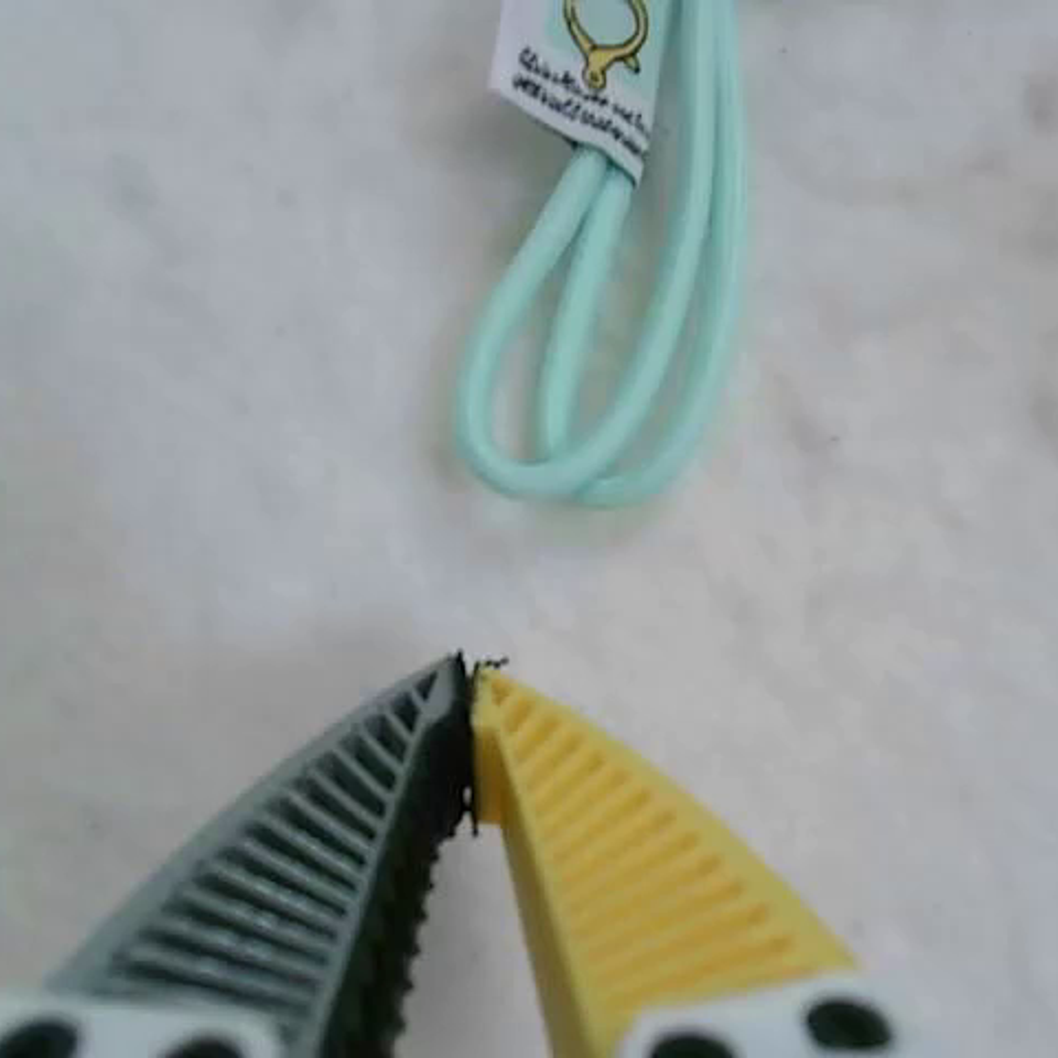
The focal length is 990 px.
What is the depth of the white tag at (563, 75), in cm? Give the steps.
True size ≈ 2.4 cm
Edges: (495, 64), (656, 90)
Apparent size = √((656 − 495)² + (90 − 64)²) = 163 px
Distance = focal length × true size / apparent size = 990 × 2.4 / 163 = 14.6 cm
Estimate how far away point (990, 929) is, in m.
0.13
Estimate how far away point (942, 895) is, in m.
0.14
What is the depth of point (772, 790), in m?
0.14
